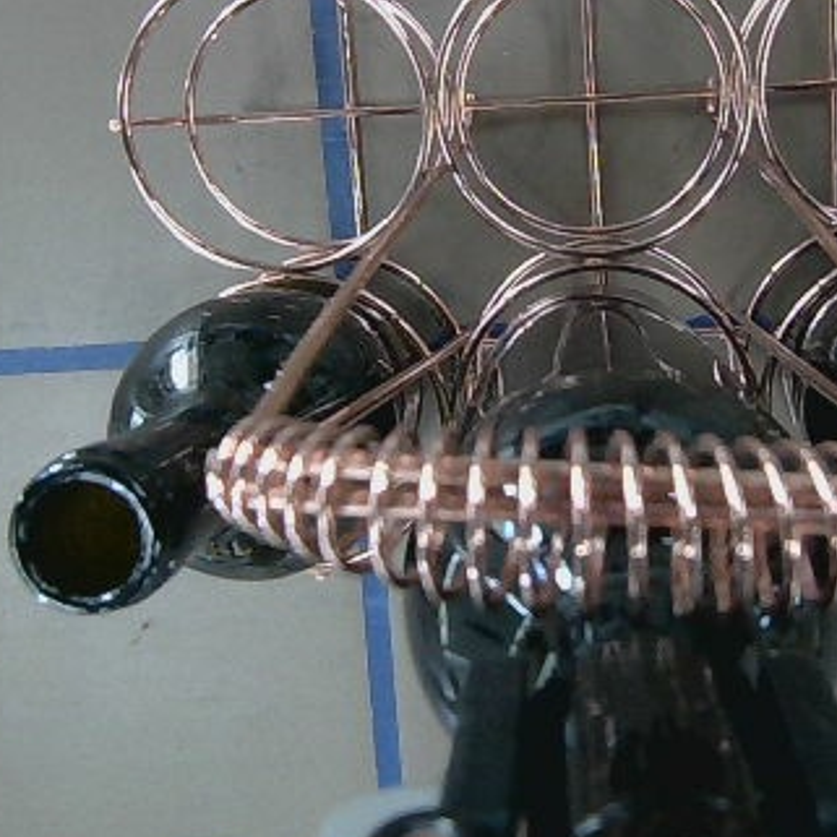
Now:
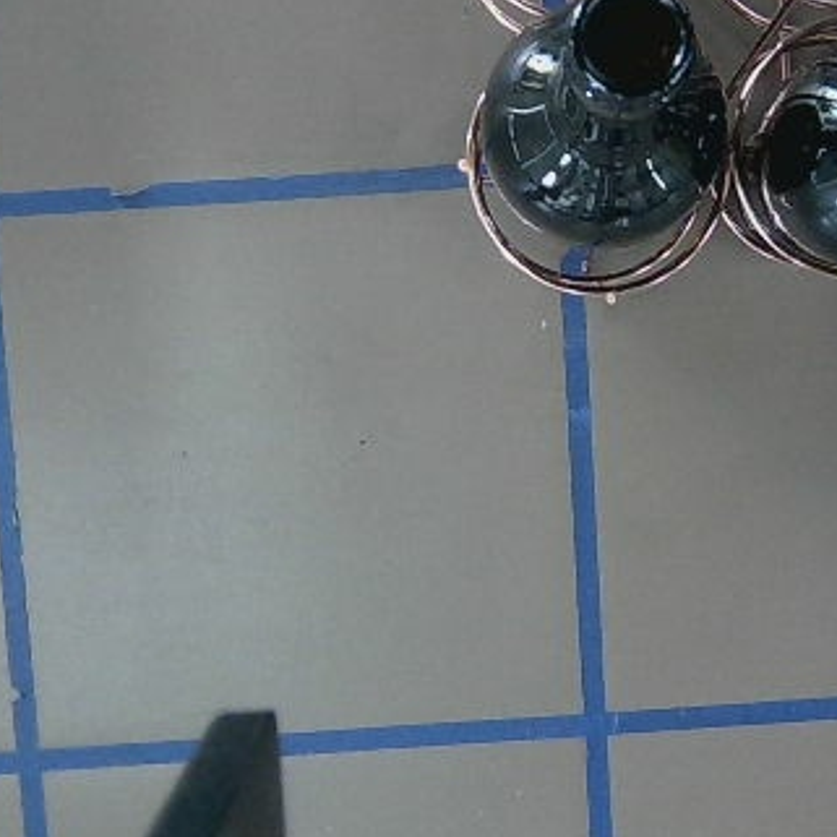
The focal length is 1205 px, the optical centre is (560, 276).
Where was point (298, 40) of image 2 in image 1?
[57, 202]
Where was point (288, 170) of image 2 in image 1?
[53, 342]
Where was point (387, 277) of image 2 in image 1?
hidden
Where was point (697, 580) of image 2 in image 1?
hidden
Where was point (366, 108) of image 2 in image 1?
[134, 276]
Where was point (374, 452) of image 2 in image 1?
[158, 637]
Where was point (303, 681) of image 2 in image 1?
out of view
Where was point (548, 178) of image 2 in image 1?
hidden
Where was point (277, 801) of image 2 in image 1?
on the gripper
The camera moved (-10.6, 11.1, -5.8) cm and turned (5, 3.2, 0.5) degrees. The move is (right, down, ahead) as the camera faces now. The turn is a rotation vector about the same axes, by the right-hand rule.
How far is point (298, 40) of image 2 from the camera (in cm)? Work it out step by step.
Same point in image 1: (57, 202)
Lens distortion: small
Without the rotation = (57, 202) rotated by (-5, -3.2, -0.5) degrees = (-23, 312)
Disparity in x = -23 − 298 = -321 px
Pixels from centre = -23 − 560 = -583 px
Depth = (focal length × move right − pixels from centre × move ahead) / disparity = (1205 × (-10.6) − (-583) × (-5.8)) / (-321) = (-12773 − 3381.4) / (-321) = -16154.4 / (-321) = 50.3 cm
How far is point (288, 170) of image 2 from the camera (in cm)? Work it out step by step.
Same point in image 1: (53, 342)
Lens distortion: small
Without the rotation = (53, 342) rotated by (-5, -3.2, -0.5) degrees = (-32, 456)
Disparity in x = -32 − 288 = -320 px
Pixels from centre = -32 − 560 = -592 px
Depth = (focal length × move right − pixels from centre × move ahead) / disparity = (1205 × (-10.6) − (-592) × (-5.8)) / (-320) = (-12773 − 3433.6) / (-320) = -16206.6 / (-320) = 50.6 cm
